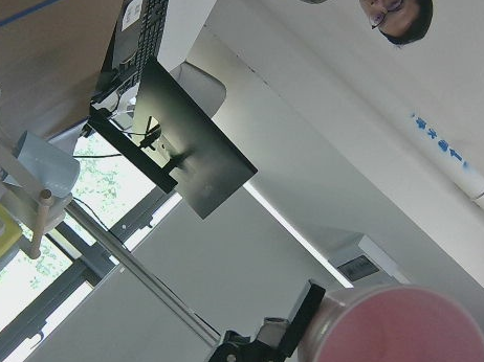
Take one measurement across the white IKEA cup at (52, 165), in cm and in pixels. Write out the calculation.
Real span: about 9.3 cm
Edge pixels: (21, 136), (74, 185)
Span in the image = sqrt((74 - 21)^2 + (185 - 136)^2) = 72 px
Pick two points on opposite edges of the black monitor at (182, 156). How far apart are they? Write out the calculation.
Real span: about 31.4 cm
Edge pixels: (135, 105), (223, 201)
Span in the image = sqrt((223 - 135)^2 + (201 - 105)^2) = 130 px
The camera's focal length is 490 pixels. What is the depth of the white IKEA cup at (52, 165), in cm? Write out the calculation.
Distance from the camera = focal length * real span / span in the image = 490 * 9.3 / 72 = 63.3 cm
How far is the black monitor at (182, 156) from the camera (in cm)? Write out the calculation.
Distance from the camera = focal length * real span / span in the image = 490 * 31.4 / 130 = 118.4 cm
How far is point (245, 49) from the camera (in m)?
2.384
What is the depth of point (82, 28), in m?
0.729
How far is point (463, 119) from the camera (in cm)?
262.4
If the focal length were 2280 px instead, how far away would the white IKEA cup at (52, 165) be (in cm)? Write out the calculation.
Distance from the camera = focal length * real span / span in the image = 2280 * 9.3 / 72 = 294.5 cm
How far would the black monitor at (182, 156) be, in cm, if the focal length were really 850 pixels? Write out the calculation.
Distance from the camera = focal length * real span / span in the image = 850 * 31.4 / 130 = 205.3 cm
